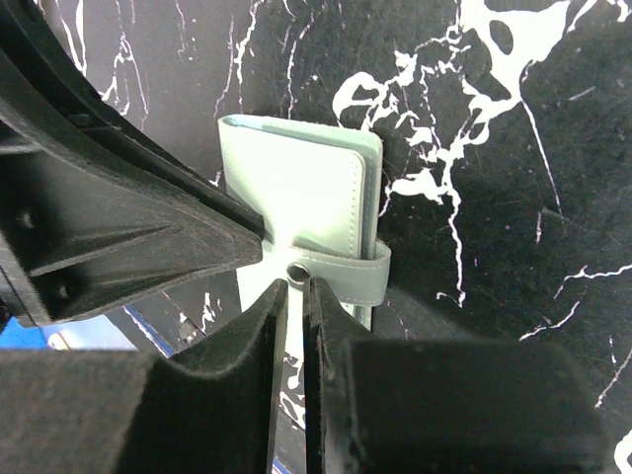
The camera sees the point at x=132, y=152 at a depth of 14 cm.
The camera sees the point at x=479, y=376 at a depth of 3 cm.
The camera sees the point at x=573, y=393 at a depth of 3 cm.
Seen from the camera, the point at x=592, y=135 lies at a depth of 10 cm.
